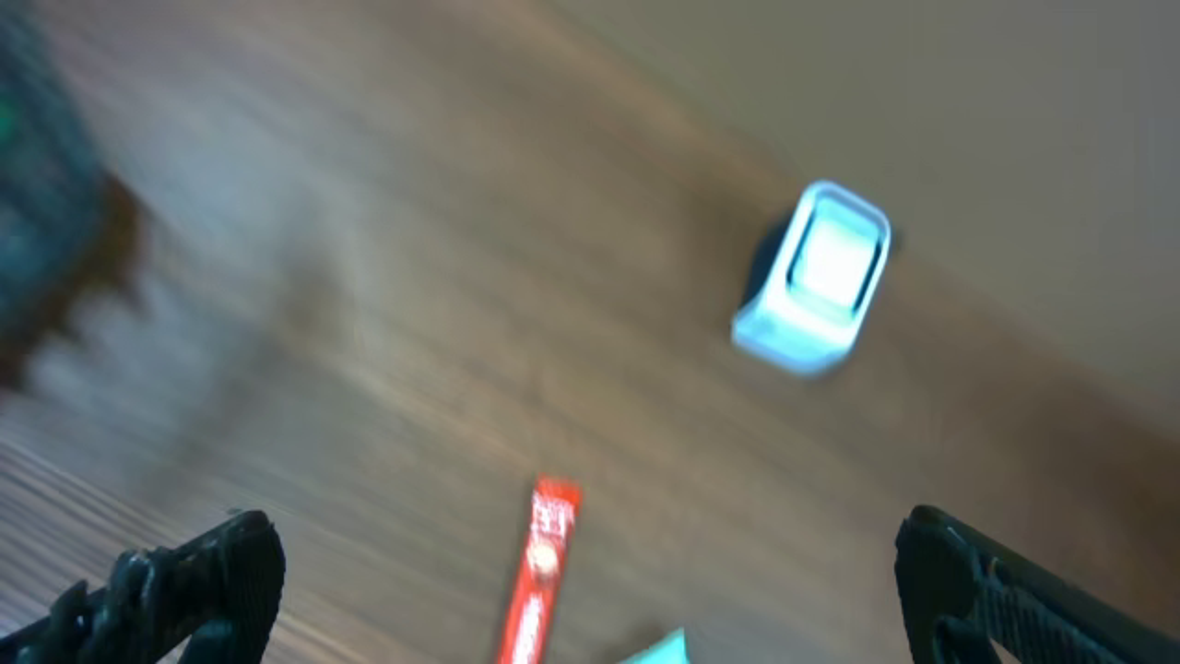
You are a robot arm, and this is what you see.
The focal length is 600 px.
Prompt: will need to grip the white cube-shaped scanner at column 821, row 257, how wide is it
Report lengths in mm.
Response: 111

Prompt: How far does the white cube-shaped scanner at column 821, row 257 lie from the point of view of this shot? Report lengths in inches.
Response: 18.9

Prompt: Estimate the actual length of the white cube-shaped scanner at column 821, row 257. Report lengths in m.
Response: 0.156

